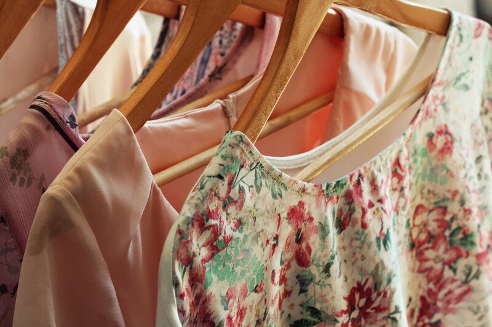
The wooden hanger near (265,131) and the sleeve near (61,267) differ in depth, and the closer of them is the sleeve.
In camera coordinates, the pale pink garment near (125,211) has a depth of 57 cm.
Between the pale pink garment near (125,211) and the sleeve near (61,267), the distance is 6 cm.
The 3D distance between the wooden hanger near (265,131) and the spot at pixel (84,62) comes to 24 cm.
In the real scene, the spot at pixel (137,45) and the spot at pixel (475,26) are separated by 48 cm, point to point.
